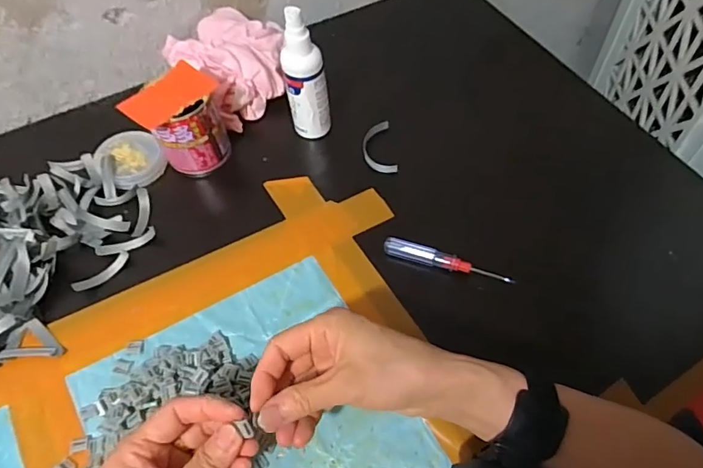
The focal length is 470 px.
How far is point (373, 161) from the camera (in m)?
0.497
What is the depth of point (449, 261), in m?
0.425
